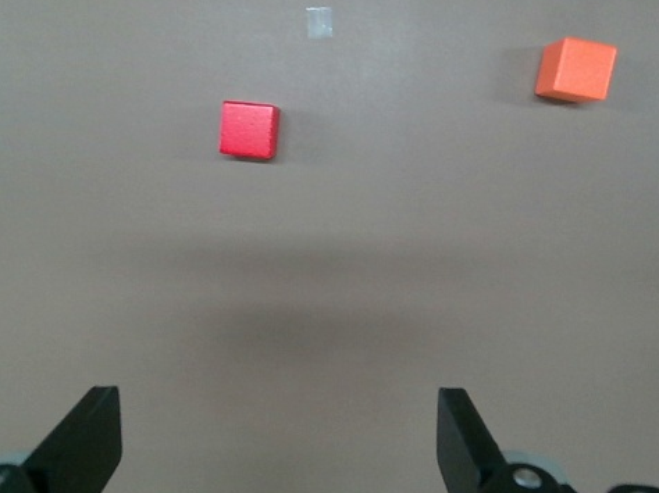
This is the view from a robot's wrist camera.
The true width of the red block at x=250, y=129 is 5 cm.
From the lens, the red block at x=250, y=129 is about 50 cm away.
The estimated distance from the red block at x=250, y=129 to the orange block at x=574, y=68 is 30 cm.
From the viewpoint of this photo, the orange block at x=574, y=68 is 49 cm away.
